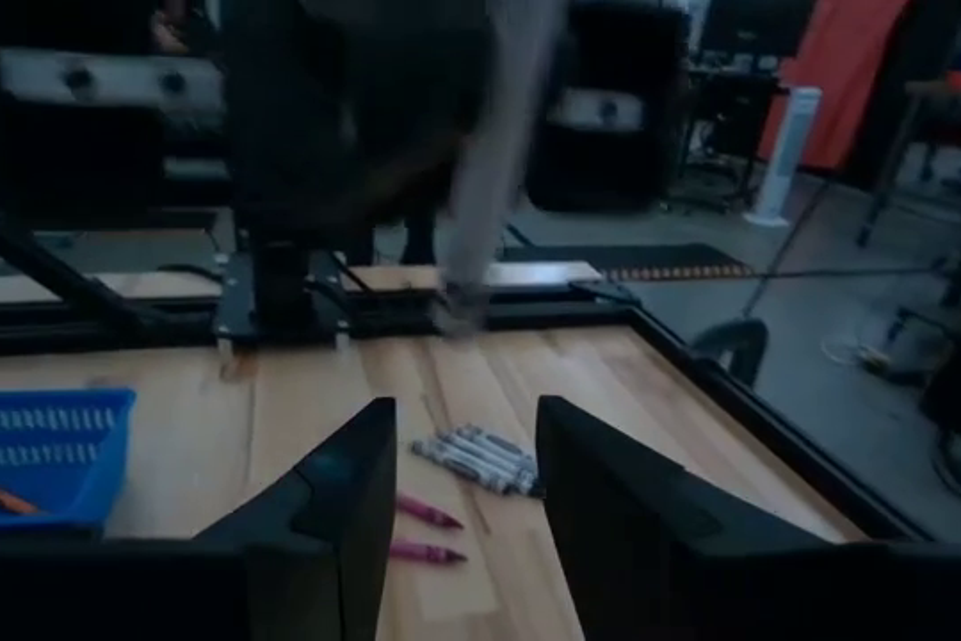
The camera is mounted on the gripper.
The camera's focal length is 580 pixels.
How far should I advance the hand so its fingertips are level with the grey crayon at x=449, y=460?
A. 0.893 metres
B. 0.251 metres
C. 1.684 metres
D. 0.473 metres

B

What's the image-vertical offset of the grey crayon at x=449, y=460 from the gripper's line in the wrist camera?
A. up by 0.178 metres
B. down by 0.178 metres

B

